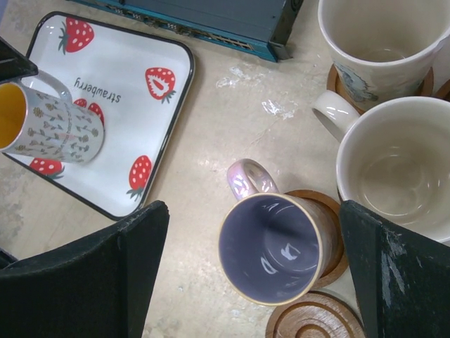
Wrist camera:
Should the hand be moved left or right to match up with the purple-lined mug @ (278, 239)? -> Right
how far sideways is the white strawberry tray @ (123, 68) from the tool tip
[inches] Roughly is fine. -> Left by 8 in
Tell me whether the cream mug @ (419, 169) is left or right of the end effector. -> Right
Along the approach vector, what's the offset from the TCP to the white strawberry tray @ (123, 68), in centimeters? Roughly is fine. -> 34 cm
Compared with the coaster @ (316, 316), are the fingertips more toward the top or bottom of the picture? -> Top
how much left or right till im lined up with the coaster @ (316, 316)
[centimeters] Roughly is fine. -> Right by 7 cm
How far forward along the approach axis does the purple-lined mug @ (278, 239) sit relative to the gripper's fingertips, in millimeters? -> 77 mm
